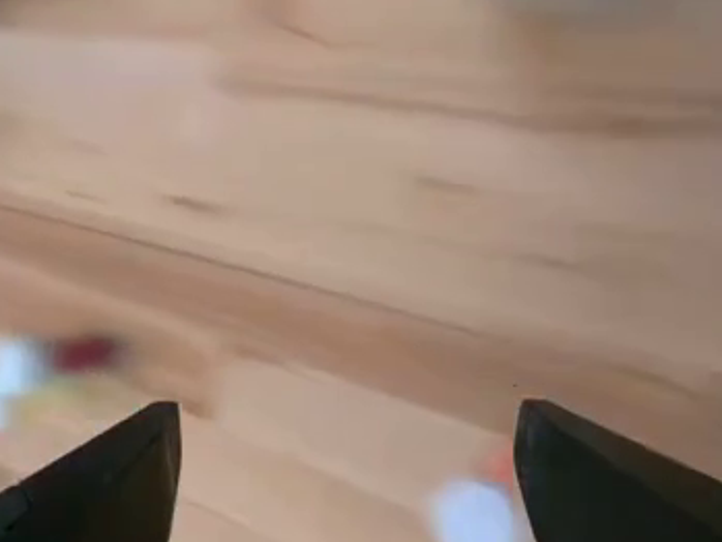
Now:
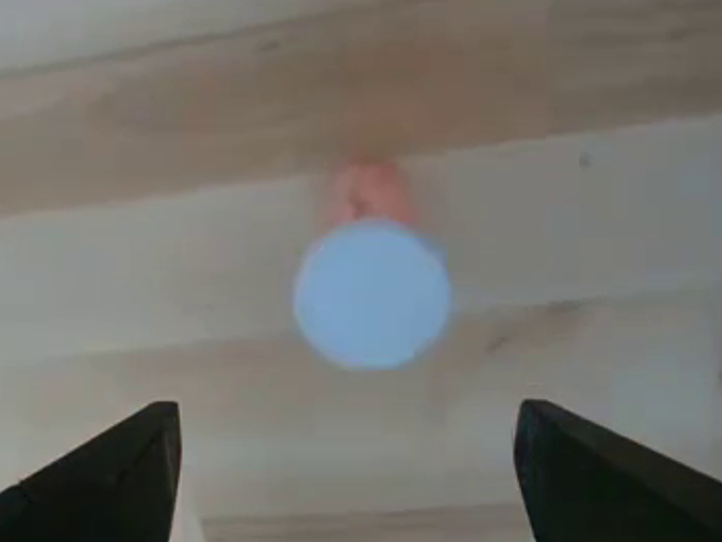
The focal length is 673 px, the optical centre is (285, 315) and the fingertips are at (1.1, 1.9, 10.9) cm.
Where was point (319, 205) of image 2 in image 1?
[491, 456]
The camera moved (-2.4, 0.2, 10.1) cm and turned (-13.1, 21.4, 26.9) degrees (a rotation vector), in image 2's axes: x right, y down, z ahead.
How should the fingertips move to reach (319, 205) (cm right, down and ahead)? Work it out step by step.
In image 1: (491, 456)
Lens distortion: small
With the camera's turn undone = (491, 456) rotated by (13.1, -21.4, -26.9) degrees = (244, 256)
Parallax in x = 244 - 319 = -75 px
Pixels from centre = 244 - 285 = -41 px
Depth = (focal length * move right - pixels from centre * move ahead) / parallax = (673 * (-2.4) - (-41) * 10.1) / (-75) = (-1615.2 - (-414.1)) / (-75) = -1201.1 / (-75) = 16.0 cm
Right of the camera = (x - centre x) * depth / focal length = (319 - 285) * 16.0 / 673 = 0.8 cm
Down from the camera = (y - centre y) * depth / focal length = (205 - 315) * 16.0 / 673 = -2.6 cm
From the fingertips = (right, down, depth) - fingertips = (0.8, -2.6, 16.0) - (1.1, 1.9, 10.9) = (-0.3, -4.5, 5.1) cm
Between the fingers? no
